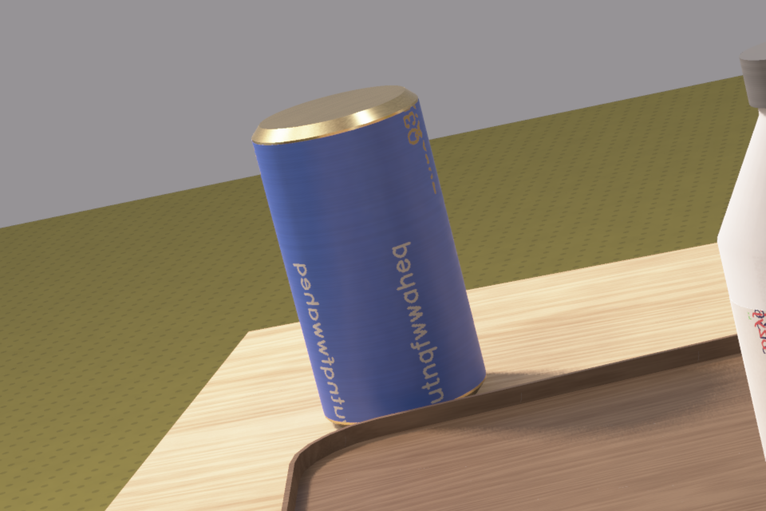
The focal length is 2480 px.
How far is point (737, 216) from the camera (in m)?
0.652
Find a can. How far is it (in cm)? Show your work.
Position in the image: (369, 253)
Edge pixels: (329, 96), (408, 410)
Size in pixels = √((408 − 329)² + (410 − 96)²) = 324 px
Real size ≈ 12.6 cm
Depth = focal length × real size / size in pixels = 2480 × 12.6 / 324 = 96.4 cm
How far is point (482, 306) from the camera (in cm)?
109.4
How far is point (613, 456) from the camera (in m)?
0.845
